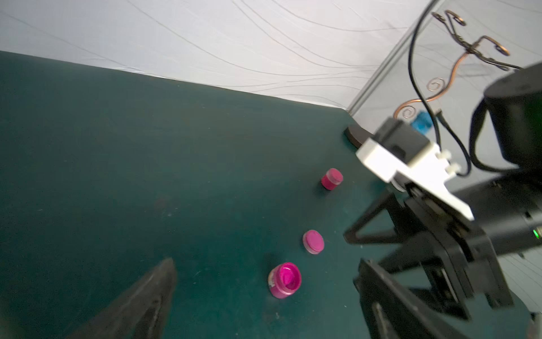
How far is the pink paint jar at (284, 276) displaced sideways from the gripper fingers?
Maybe 2.1 cm to the right.

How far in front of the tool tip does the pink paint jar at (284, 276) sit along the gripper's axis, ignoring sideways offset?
That'd be 8.9 cm.

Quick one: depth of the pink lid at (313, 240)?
Roughly 30.2 cm from the viewpoint.

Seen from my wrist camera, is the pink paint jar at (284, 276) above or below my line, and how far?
It's 13.4 cm down.

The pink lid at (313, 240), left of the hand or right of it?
Right, judging by the image.

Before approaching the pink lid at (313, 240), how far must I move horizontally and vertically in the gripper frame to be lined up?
It's 7.2 cm to the right and 15.0 cm down in the gripper's frame.

